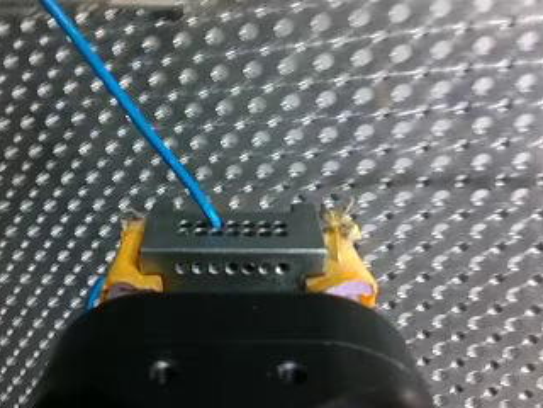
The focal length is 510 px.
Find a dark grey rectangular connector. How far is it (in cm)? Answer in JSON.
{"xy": [258, 254], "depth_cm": 11.7}
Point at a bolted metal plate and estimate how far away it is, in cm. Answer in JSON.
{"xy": [406, 106], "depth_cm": 27.7}
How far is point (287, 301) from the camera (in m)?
0.085
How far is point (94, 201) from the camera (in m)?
0.356
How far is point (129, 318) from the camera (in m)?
0.082
